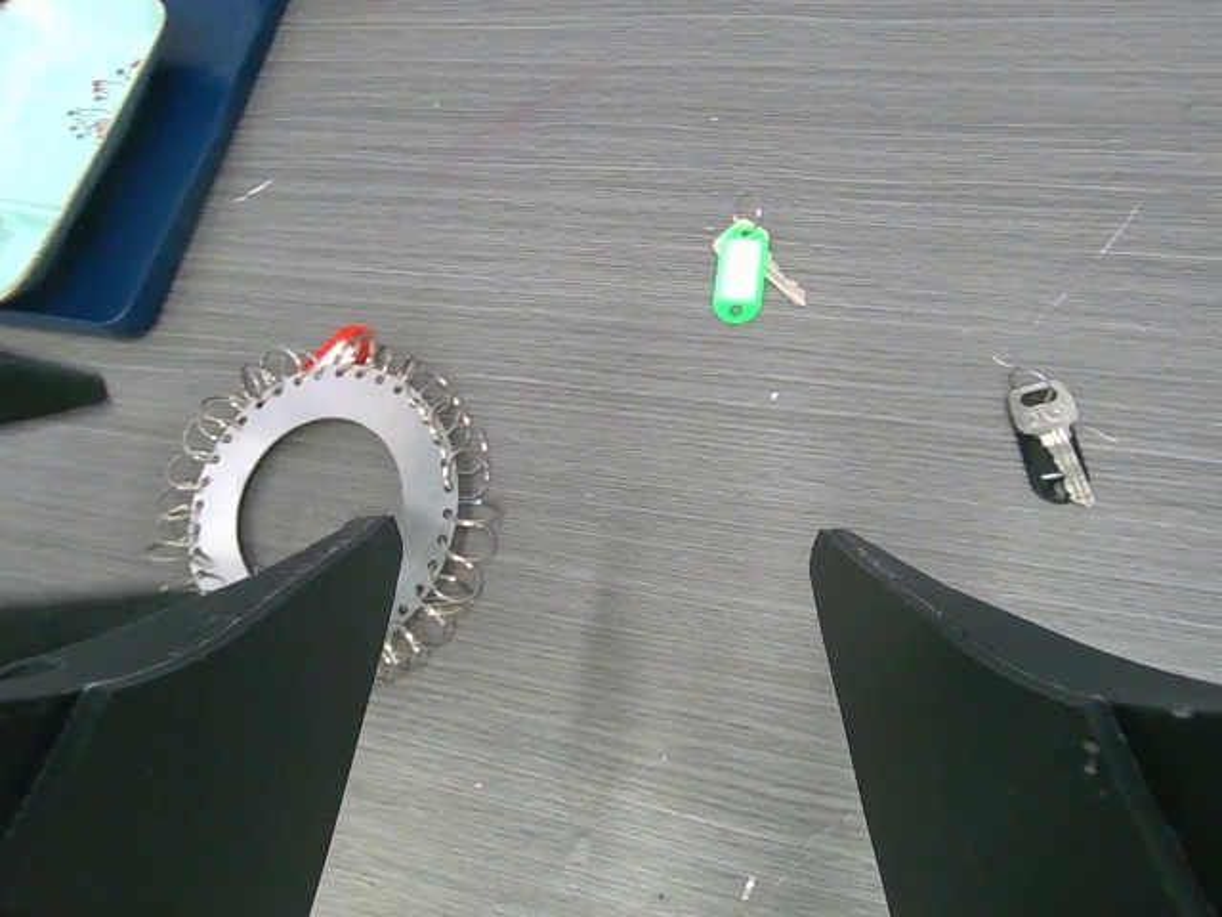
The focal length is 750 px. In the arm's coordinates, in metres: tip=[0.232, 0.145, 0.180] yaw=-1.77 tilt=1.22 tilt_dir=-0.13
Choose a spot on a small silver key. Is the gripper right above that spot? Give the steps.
Small silver key: at (1051, 419)
Where the gripper would land: (688, 636)
Gap right in the image ≈ 0.148 m
Gap up in the image ≈ 0.081 m
Image right, in the arm's axes = (cos(yaw), sin(yaw)) = (cos(-1.77), sin(-1.77)) = (-0.198, -0.980)
Image up, in the arm's axes = (-sin(yaw), cos(yaw)) = (0.980, -0.198)
Move = gap right * image right + gap up * image up = 0.148 * (-0.198, -0.980) + 0.081 * (0.980, -0.198) = (0.050, -0.161) m
New position = tip + move = (0.232, 0.145) + (0.050, -0.161) = (0.282, -0.016) m
Length of the move = sqrt(0.050^2 + (-0.161)^2) = 0.169 m
Lined up (within 0.02 m)? 0.169 >= 0.02, so no
